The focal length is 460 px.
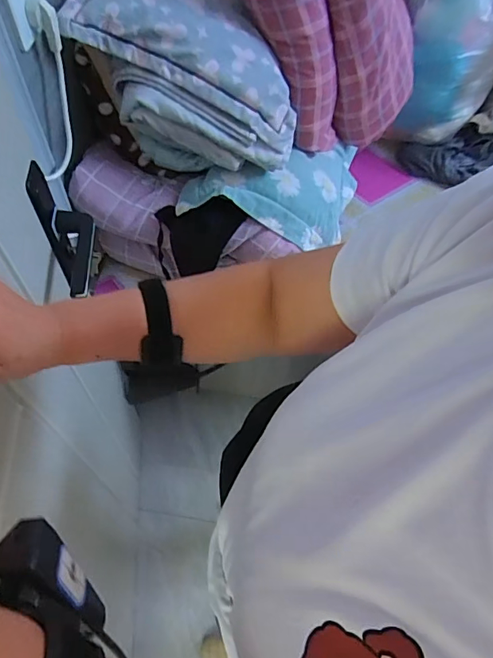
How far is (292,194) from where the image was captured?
32.70 inches

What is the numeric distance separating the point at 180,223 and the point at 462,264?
619 mm

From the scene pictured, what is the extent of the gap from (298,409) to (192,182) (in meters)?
0.649

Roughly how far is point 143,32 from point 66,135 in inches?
7.57

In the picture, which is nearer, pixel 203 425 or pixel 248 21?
pixel 248 21

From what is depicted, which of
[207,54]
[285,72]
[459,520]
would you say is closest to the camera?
[459,520]

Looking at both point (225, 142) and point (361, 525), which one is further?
point (225, 142)

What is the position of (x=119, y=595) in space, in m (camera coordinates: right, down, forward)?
(-0.334, 0.690, 1.142)

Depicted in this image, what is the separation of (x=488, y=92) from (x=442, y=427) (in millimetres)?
1158

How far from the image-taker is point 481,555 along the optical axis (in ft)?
0.567

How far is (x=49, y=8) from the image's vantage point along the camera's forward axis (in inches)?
23.44

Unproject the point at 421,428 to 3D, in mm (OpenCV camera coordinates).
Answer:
(77, 46, 218)

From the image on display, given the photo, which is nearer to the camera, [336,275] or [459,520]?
[459,520]

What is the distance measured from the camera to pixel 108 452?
126.8cm

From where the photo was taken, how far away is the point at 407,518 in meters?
0.199

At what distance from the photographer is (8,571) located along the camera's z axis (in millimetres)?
208

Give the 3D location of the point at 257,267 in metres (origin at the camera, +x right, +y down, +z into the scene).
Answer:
(0.007, -0.052, 0.403)

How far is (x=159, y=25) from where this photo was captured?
2.215 ft

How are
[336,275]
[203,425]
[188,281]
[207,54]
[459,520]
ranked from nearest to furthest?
[459,520] < [336,275] < [188,281] < [207,54] < [203,425]

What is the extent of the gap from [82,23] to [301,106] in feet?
1.216

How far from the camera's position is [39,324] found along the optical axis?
339mm

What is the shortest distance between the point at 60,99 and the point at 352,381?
0.670 metres

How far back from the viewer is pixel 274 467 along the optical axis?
304mm
